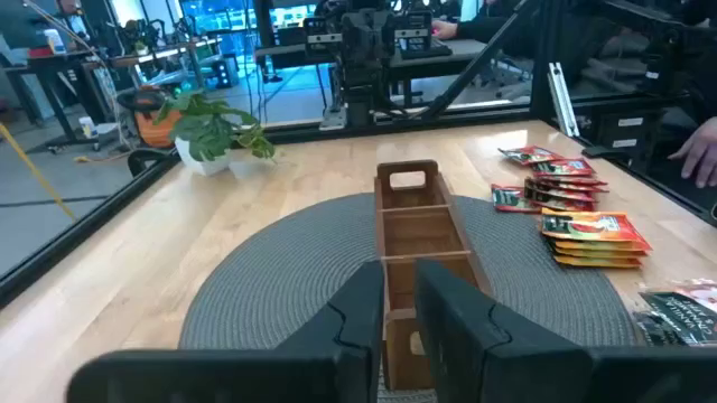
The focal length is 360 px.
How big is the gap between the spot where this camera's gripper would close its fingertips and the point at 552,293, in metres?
0.23

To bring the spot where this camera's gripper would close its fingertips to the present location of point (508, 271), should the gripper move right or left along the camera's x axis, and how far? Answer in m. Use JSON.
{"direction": "right", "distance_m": 0.115}

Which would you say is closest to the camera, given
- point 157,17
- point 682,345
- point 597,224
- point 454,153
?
point 682,345

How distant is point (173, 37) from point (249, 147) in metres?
3.05

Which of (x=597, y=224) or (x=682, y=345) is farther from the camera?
(x=597, y=224)

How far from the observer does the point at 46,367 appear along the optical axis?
27.2 cm

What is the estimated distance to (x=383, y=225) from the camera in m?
0.31

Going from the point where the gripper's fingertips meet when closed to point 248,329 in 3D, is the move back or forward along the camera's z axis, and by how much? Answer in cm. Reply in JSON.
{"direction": "forward", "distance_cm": 17.3}

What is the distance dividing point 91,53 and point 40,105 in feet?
3.05

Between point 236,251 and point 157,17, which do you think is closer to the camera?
point 236,251

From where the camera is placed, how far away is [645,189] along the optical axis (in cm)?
40.1

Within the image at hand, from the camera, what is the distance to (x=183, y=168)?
24.14 inches

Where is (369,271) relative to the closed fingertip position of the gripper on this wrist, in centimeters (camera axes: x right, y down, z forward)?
(-0.8, -0.2, -1.4)

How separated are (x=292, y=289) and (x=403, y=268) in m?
0.11

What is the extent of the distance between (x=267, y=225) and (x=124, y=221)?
204mm

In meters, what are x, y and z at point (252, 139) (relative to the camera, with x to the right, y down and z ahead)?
(-0.178, -0.107, 0.589)

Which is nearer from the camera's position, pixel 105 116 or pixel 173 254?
pixel 173 254

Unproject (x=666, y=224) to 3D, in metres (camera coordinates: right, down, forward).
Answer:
(0.292, 0.019, 0.344)

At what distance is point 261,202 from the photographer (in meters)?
0.48

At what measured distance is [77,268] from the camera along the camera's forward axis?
38.6cm

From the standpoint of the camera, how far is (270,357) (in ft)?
0.12

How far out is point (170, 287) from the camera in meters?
0.34

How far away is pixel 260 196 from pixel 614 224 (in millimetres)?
401

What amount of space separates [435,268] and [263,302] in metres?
0.24

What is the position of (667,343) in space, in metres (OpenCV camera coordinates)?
(0.188, 0.085, 0.221)

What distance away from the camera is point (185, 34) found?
3.01 m

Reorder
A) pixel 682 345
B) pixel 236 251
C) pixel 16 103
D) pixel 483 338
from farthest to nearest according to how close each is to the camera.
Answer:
pixel 16 103, pixel 236 251, pixel 682 345, pixel 483 338
